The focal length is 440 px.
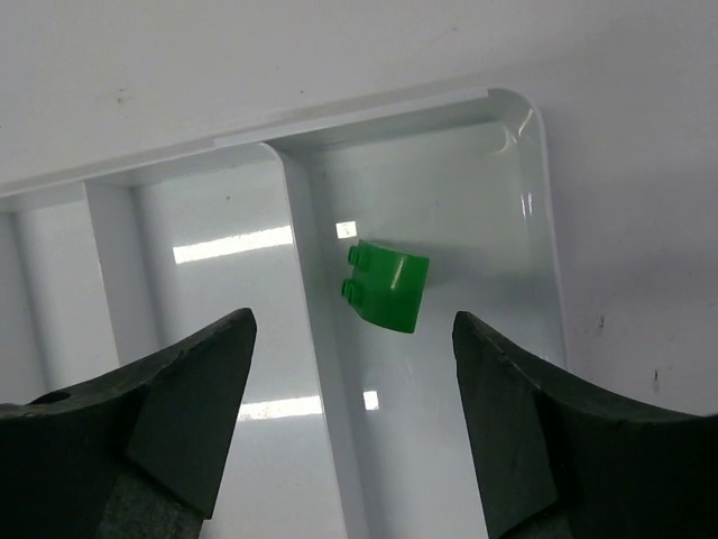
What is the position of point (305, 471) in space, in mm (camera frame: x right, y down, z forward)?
(-34, 110, 238)

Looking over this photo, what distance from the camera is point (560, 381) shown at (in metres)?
0.087

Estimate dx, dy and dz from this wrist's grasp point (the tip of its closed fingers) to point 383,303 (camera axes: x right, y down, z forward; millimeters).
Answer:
(11, -3, 33)

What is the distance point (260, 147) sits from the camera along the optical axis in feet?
0.639

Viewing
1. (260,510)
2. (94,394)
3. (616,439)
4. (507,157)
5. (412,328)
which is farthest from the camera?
(260,510)

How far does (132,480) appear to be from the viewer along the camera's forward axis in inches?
2.97

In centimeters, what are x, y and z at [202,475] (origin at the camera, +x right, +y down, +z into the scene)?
(-4.0, 5.0, 10.6)

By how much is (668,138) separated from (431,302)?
5.19 inches

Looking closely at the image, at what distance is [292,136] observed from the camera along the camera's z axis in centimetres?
19.4

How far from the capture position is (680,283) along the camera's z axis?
0.666ft

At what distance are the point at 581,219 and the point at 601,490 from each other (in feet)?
0.569

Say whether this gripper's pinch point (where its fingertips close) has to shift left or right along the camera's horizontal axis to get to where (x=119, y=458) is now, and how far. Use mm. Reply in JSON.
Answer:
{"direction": "left", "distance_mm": 36}

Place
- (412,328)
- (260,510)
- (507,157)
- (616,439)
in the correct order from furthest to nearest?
1. (260,510)
2. (507,157)
3. (412,328)
4. (616,439)

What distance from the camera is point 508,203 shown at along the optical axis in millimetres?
210

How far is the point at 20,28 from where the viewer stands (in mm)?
245

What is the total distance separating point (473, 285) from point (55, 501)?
184 millimetres

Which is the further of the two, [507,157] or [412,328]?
[507,157]

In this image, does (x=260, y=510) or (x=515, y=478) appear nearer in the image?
(x=515, y=478)

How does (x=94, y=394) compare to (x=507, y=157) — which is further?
(x=507, y=157)

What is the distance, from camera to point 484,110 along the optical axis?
0.198m

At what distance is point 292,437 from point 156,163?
0.510 ft

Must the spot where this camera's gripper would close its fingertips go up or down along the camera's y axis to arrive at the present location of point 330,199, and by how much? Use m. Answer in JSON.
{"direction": "up", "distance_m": 0.053}

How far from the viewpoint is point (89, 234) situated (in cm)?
24.5

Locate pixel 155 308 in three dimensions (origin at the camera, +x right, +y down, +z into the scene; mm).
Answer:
(-118, 23, 242)

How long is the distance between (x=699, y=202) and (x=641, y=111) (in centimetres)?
4.9

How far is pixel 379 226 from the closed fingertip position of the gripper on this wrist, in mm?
83

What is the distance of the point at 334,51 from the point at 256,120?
0.053 meters
